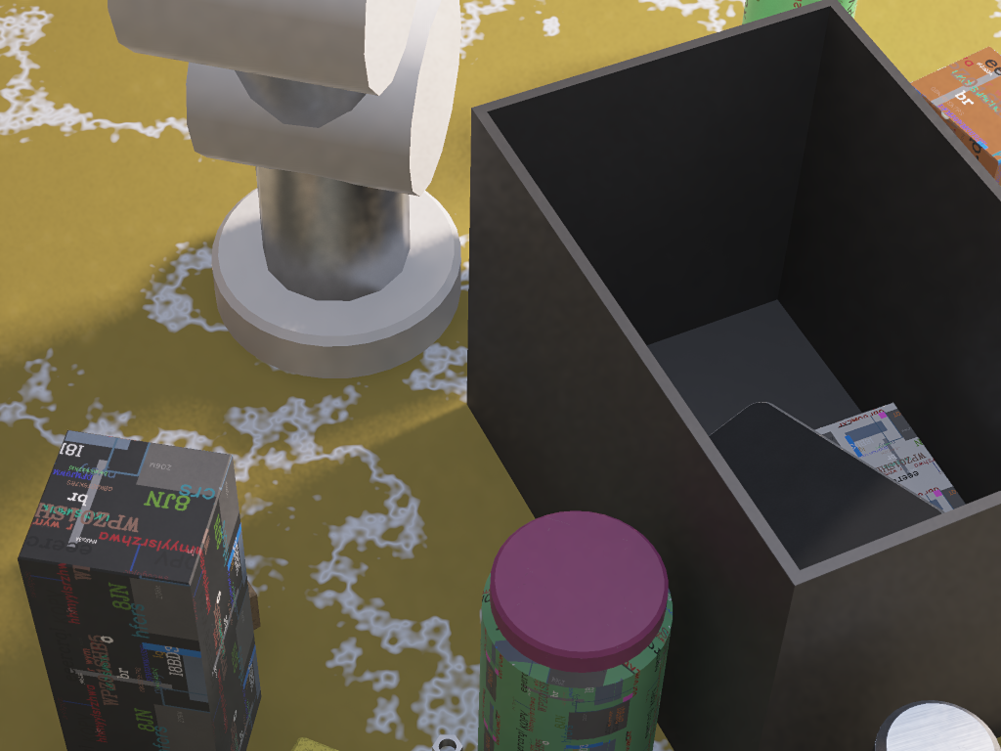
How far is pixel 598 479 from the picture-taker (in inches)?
39.66

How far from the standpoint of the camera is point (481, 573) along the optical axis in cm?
109.9

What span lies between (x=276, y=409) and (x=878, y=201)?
344 mm

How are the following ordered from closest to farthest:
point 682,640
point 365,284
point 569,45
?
point 682,640 → point 365,284 → point 569,45

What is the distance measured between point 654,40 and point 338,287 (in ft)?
1.071

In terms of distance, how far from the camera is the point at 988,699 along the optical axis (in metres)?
1.002

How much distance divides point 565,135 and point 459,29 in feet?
0.390

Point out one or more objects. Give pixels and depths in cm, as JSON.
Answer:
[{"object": "jar", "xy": [573, 638], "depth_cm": 89.3}]

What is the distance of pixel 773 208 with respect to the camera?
1.159 meters

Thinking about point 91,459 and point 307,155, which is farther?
point 307,155

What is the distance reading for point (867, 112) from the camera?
105.8 centimetres

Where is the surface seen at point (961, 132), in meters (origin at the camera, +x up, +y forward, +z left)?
(0.147, 1.290, -0.280)

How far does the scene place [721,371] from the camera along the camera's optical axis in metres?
1.188

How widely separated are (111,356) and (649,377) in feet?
1.312

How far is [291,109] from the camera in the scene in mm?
1035

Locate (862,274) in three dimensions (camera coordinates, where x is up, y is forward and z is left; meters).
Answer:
(0.053, 1.118, -0.190)

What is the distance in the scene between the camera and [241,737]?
1012mm

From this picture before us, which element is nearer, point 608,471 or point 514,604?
point 514,604
